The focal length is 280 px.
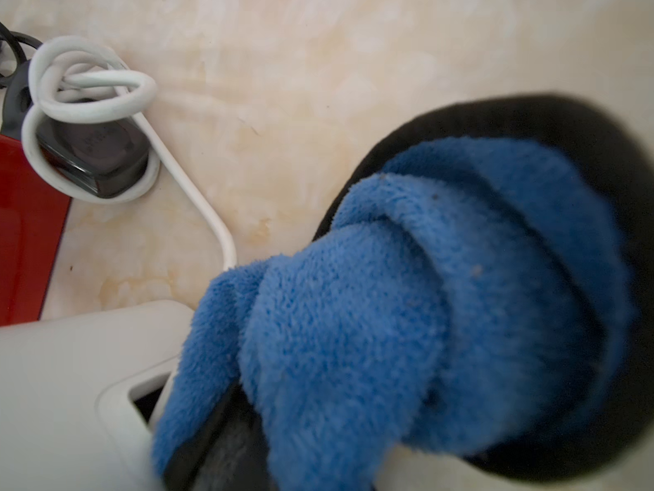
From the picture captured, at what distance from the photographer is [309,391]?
60 mm

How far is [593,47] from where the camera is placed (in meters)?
0.108

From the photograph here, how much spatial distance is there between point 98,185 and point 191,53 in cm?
9.2

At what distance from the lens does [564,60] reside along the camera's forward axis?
0.110 m

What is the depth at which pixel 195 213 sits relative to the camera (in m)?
0.147

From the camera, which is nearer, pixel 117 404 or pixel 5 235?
pixel 117 404

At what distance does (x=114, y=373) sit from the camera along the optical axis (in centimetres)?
7.9

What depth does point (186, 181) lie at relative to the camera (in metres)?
0.144

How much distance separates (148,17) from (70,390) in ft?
0.713

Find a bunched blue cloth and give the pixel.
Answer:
[423,298]

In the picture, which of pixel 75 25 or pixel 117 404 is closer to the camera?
pixel 117 404

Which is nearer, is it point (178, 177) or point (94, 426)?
point (94, 426)

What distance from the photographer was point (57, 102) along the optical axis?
109 mm

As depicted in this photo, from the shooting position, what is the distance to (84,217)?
0.173 meters

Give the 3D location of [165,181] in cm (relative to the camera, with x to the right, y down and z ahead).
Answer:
(-9.7, -3.5, 15.4)

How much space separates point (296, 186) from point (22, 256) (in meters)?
0.189

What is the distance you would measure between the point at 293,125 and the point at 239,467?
12.6 centimetres

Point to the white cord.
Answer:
(183, 179)

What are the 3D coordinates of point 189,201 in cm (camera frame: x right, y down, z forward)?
(-7.9, -2.3, 14.8)
